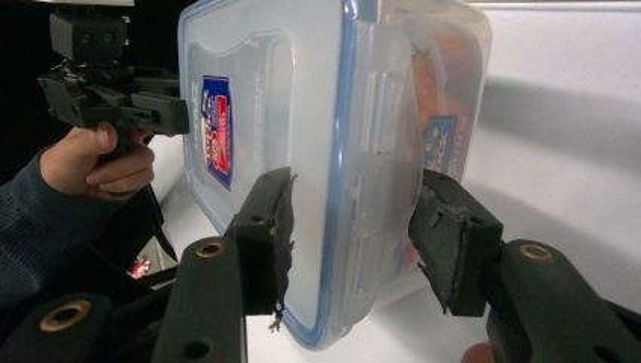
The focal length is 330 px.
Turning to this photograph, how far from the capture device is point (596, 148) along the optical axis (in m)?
0.14

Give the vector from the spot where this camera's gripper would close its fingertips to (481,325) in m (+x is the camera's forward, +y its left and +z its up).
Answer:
(0.023, -0.058, -0.053)

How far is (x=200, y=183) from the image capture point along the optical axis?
0.789 ft

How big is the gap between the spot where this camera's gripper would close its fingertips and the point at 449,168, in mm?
46

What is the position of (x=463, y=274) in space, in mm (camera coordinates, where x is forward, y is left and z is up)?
(75, -33, -21)

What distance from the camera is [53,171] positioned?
26.2 cm

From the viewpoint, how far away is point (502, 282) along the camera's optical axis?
6.5 centimetres

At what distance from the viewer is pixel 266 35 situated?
0.377 feet

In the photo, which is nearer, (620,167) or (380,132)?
(380,132)

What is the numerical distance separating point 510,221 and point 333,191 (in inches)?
4.07

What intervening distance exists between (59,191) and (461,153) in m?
0.32

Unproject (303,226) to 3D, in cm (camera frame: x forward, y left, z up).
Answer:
(9.7, 0.5, -1.3)

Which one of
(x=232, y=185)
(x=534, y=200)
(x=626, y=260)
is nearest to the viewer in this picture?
(x=626, y=260)

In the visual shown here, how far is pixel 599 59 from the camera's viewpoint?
155 mm

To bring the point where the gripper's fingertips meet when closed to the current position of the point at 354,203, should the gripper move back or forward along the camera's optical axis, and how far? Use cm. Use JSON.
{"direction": "back", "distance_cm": 2.7}

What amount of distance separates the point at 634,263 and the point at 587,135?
2.24 inches

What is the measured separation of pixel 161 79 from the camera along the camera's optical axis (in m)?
0.27

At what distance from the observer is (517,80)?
0.576 feet

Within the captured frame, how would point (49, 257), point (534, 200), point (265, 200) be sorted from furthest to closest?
point (49, 257)
point (534, 200)
point (265, 200)

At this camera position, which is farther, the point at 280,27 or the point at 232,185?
the point at 232,185

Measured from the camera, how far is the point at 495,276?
0.07 m

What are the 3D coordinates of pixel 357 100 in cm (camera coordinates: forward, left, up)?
(7.8, -0.9, 1.9)

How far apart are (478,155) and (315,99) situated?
11.7cm

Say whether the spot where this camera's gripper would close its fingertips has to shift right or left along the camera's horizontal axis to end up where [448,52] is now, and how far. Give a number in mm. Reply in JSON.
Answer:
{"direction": "right", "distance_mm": 30}

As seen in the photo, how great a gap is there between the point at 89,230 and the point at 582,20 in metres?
0.41

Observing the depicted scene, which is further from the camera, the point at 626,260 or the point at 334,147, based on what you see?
the point at 626,260

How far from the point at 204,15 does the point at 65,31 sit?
4.73 inches
